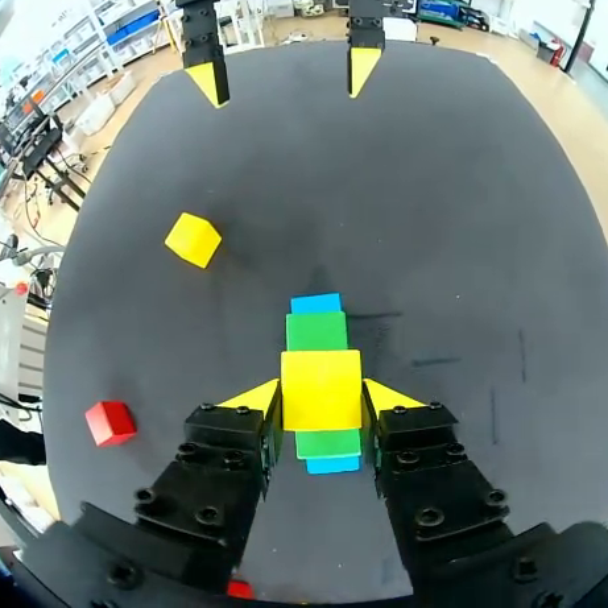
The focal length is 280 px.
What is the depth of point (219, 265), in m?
0.22
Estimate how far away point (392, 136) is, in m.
0.26
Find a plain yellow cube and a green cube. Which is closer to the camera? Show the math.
Plain yellow cube: pixel (193, 239), depth ≈ 19.3 cm
Green cube: pixel (310, 331), depth ≈ 15.5 cm
Depths: 15.5 < 19.3
Closer: green cube
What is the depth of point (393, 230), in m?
0.22
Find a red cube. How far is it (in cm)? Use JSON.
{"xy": [119, 424], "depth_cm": 15.2}
